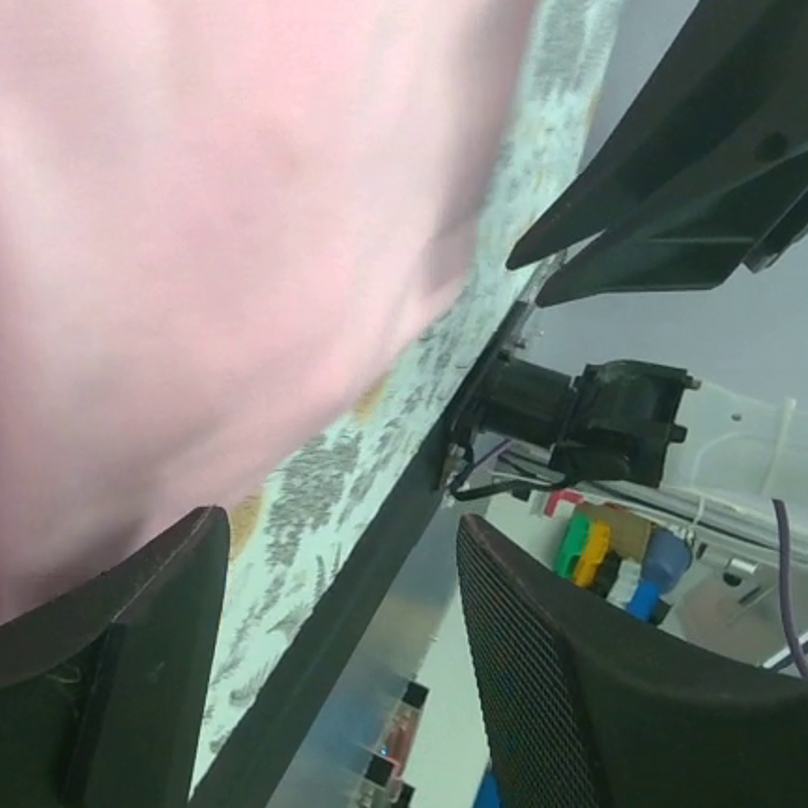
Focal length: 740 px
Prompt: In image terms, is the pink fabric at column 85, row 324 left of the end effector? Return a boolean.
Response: true

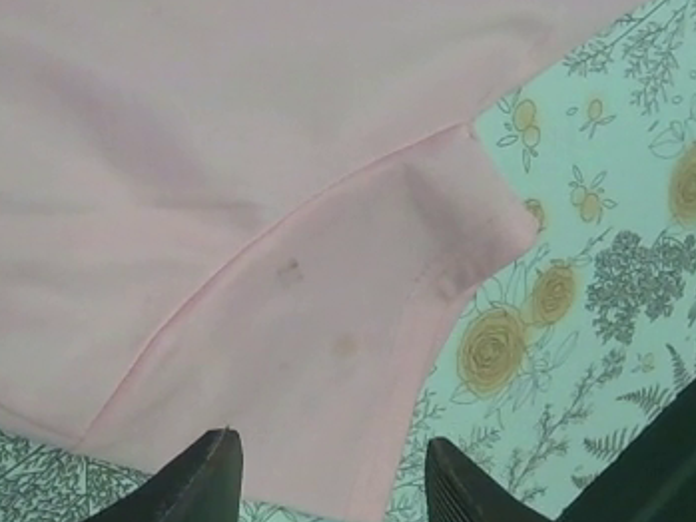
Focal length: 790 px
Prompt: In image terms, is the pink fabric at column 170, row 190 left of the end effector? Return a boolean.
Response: true

